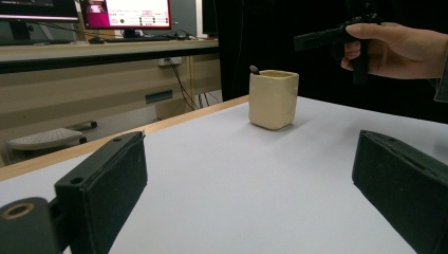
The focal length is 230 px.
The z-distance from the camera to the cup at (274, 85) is 43 cm.
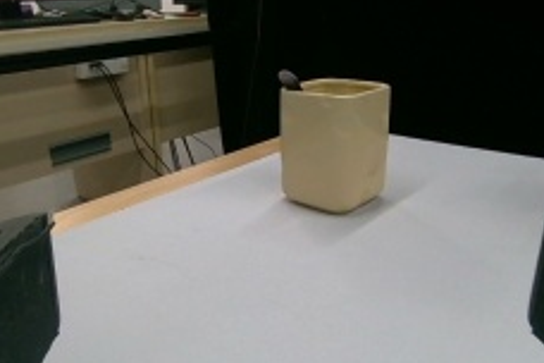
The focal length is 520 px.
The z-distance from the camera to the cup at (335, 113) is 44 cm.
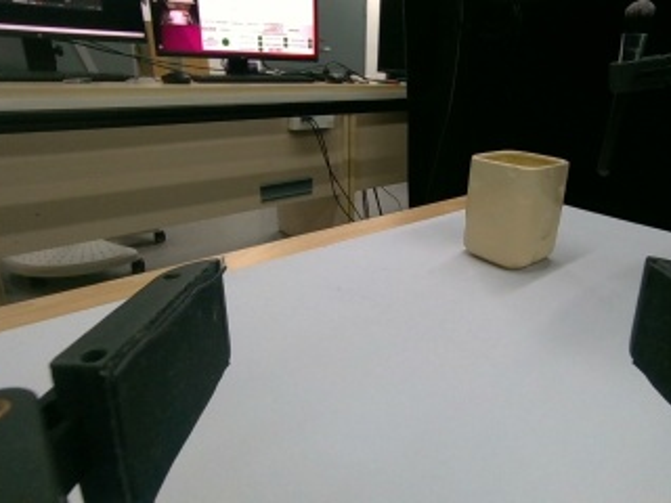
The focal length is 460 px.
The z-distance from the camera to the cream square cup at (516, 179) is 44 cm.
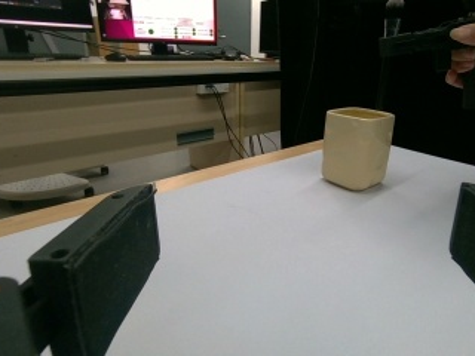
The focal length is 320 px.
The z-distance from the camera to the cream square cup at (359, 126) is 44 cm.
